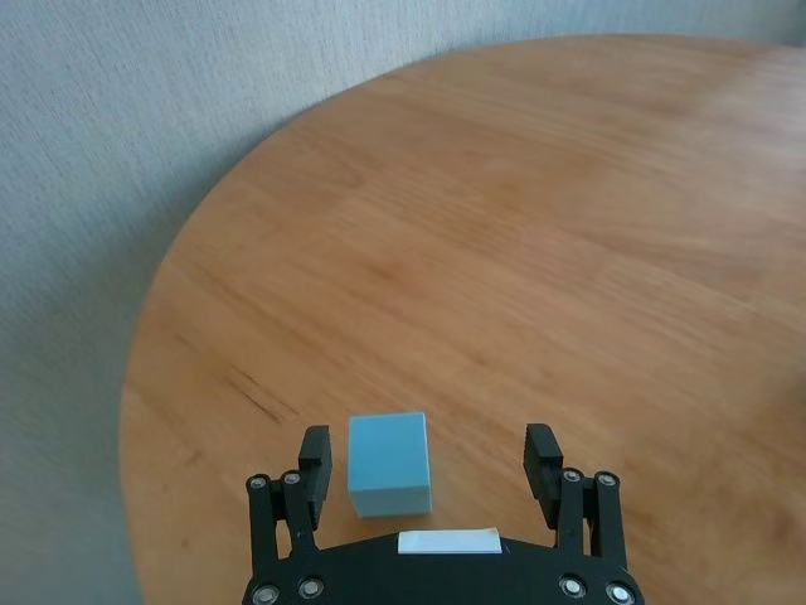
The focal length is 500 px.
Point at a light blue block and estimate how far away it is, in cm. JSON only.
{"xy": [387, 456], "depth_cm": 18.4}
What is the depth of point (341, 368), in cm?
24.9
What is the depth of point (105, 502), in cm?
56.5
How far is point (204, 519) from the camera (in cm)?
20.5
